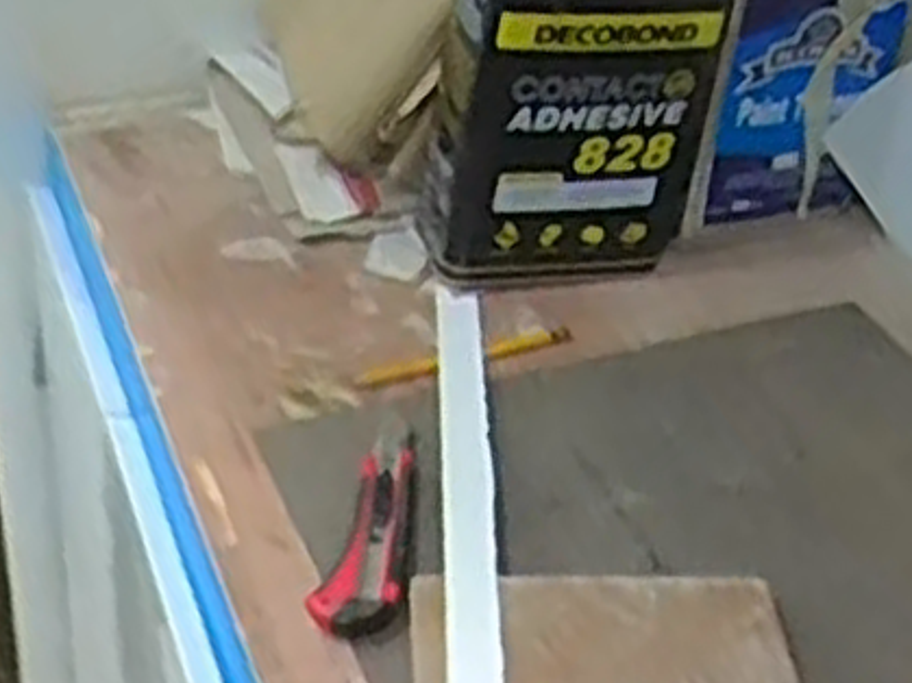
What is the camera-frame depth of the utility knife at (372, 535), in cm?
89.2
